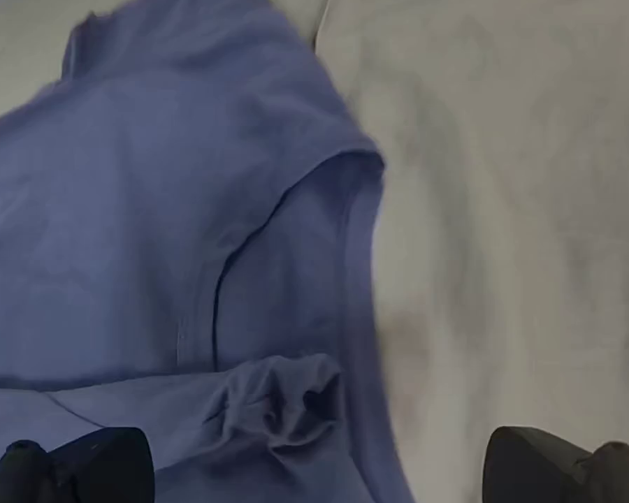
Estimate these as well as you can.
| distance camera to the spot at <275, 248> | 19.0 cm |
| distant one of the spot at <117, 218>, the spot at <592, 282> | the spot at <117, 218> |
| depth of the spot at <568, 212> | 16.9 cm |
